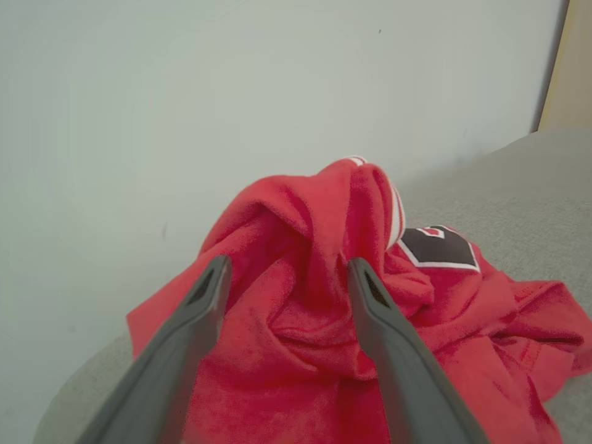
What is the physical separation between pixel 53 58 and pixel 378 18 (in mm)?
385

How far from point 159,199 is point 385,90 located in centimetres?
36.6

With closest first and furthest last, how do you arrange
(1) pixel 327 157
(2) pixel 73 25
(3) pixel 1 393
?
(2) pixel 73 25, (3) pixel 1 393, (1) pixel 327 157

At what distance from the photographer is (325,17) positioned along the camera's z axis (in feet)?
1.223

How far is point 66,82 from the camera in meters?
0.248

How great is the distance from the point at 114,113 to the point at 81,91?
0.095ft

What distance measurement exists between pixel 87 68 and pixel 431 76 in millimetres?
506

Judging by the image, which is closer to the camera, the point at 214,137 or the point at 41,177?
the point at 41,177

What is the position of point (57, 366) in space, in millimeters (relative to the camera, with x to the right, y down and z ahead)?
(-268, 161, 312)

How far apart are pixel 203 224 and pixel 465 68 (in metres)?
0.567

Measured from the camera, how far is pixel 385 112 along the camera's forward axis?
491mm

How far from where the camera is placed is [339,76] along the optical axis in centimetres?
41.4

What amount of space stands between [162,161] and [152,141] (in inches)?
0.86

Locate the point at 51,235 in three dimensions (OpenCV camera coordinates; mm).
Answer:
(-231, 13, 274)

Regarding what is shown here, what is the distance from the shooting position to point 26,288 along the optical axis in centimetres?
27.3

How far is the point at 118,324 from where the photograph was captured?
0.341m

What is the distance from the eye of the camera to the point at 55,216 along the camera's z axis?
27.1 cm

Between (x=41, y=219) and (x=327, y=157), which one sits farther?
(x=327, y=157)

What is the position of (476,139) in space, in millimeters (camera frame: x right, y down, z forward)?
(417, -192, 708)

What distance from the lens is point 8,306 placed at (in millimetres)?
268

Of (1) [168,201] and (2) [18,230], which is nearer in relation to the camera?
(2) [18,230]

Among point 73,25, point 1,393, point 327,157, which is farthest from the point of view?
point 327,157

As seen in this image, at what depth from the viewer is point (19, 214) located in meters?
0.254
